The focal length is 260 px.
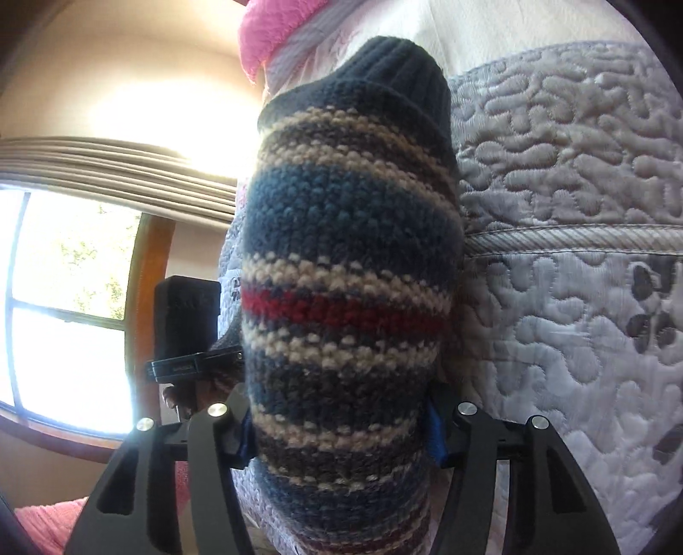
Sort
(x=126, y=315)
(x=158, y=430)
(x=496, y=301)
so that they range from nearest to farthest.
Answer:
1. (x=158, y=430)
2. (x=496, y=301)
3. (x=126, y=315)

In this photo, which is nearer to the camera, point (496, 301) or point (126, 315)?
point (496, 301)

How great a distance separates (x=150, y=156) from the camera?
2.945 feet

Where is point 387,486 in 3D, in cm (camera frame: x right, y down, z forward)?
(1.8, 7.8, 8.1)

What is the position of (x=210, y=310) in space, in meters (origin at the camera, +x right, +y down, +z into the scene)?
(-0.113, 0.017, 0.206)

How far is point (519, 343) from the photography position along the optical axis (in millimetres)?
122

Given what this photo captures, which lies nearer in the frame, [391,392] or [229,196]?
[391,392]

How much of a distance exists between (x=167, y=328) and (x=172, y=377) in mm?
38

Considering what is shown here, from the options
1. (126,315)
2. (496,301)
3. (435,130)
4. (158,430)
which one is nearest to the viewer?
(158,430)

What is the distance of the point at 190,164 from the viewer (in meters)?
1.012

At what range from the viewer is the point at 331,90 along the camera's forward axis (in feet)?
0.236

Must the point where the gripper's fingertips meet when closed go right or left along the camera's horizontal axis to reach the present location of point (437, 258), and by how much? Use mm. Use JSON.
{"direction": "right", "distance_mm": 34}

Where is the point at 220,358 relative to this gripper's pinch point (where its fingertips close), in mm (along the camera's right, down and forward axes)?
(-92, 15, 49)

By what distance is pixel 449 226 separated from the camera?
0.095 metres

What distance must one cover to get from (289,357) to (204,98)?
168.8cm

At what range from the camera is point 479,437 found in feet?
0.218

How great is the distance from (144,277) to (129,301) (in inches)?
6.26

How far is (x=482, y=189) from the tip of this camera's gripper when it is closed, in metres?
0.139

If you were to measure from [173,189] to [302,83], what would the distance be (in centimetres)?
90.0

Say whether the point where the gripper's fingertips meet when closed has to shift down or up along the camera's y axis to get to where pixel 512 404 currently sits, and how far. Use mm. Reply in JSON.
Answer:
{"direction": "down", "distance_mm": 30}

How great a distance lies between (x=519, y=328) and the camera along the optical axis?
0.123 meters

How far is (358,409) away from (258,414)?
0.036m

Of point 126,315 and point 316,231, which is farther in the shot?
point 126,315

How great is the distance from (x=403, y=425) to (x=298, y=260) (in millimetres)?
70

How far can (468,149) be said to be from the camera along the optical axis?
0.515ft

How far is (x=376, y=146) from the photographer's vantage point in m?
0.077

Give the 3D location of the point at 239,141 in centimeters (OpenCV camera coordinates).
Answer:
(-56.2, -82.1, 119.9)
